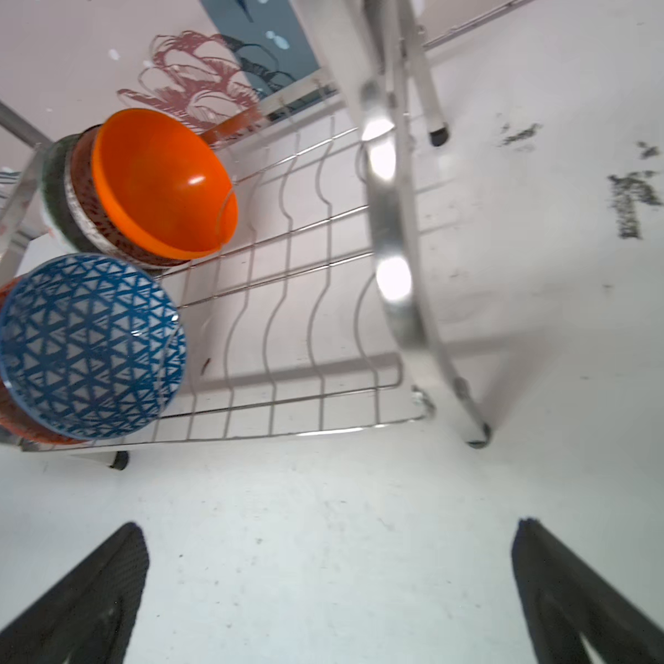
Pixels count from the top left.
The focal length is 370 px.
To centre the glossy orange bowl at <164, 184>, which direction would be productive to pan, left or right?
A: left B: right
A
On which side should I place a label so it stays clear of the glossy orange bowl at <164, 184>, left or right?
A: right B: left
A
